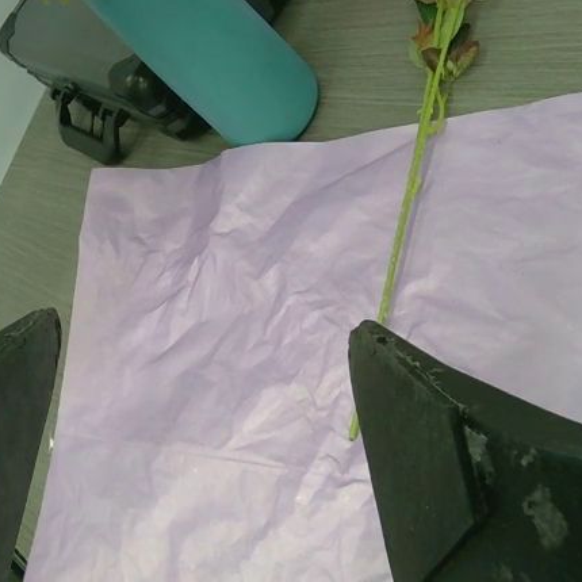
Question: Suppose the image is cut in two down the middle and only the right piece is saved. Is the tall teal-blue cylindrical vase in the saved piece?
Answer: no

Question: For the tall teal-blue cylindrical vase to come early in a sideways sweep across the picture, which side should the sweep start on, right or left?
Answer: left

